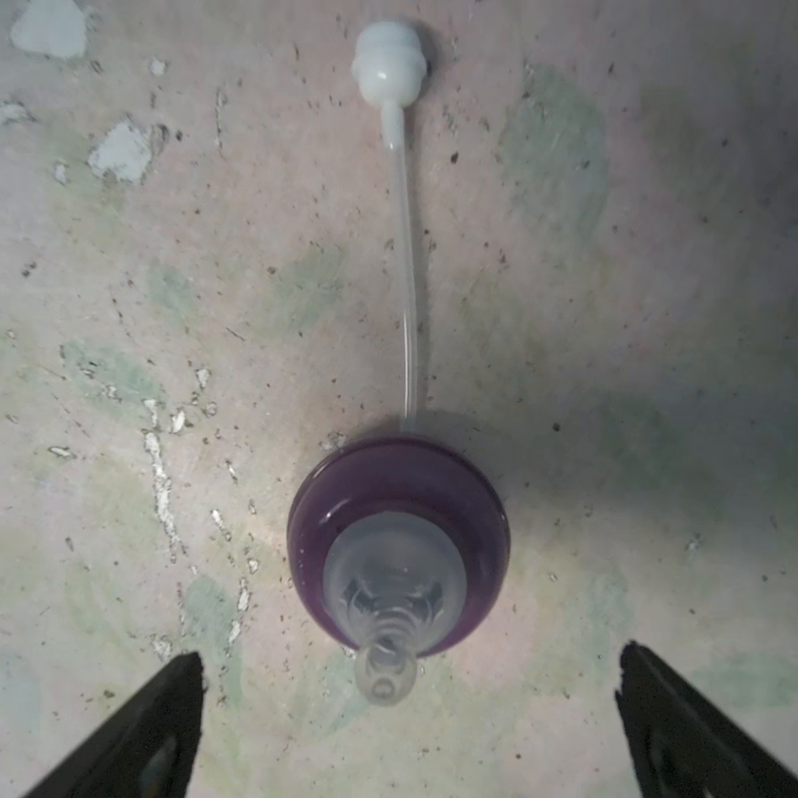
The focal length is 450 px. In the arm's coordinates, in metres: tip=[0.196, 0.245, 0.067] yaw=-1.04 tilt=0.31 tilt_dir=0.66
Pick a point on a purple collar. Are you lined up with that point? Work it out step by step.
Purple collar: pixel (398, 491)
Spot straight below the gripper: (406, 612)
Offset right in the picture ≈ -0.003 m
Offset up in the picture ≈ 0.026 m
Picture right, in the arm's axes = (cos(yaw), sin(yaw)) = (cos(-1.04), sin(-1.04)) = (0.506, -0.862)
Picture up, in the arm's axes = (-sin(yaw), cos(yaw)) = (0.862, 0.506)
Move = offset right × picture right + offset up × picture up = -0.003 × (0.506, -0.862) + 0.026 × (0.862, 0.506) = (0.021, 0.016) m
Target = tip + move = (0.196, 0.245) + (0.021, 0.016) = (0.217, 0.261) m
Length of the move = √(0.021² + 0.016²) = 0.026 m
Lined up (within 0.02 m)? 0.026 ≥ 0.02, so no
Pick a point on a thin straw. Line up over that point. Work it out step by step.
Thin straw: pixel (407, 275)
Spot straight below the gripper: (406, 612)
Offset right in the picture ≈ -0.002 m
Offset up in the picture ≈ 0.082 m
Picture right, in the arm's axes = (cos(yaw), sin(yaw)) = (cos(-1.04), sin(-1.04)) = (0.506, -0.862)
Picture up, in the arm's axes = (-sin(yaw), cos(yaw)) = (0.862, 0.506)
Move = offset right × picture right + offset up × picture up = -0.002 × (0.506, -0.862) + 0.082 × (0.862, 0.506) = (0.070, 0.043) m
Target = tip + move = (0.196, 0.245) + (0.070, 0.043) = (0.266, 0.288) m
Length of the move = √(0.070² + 0.043²) = 0.082 m
Lined up already (within 0.02 m)? 0.082 ≥ 0.02, so no
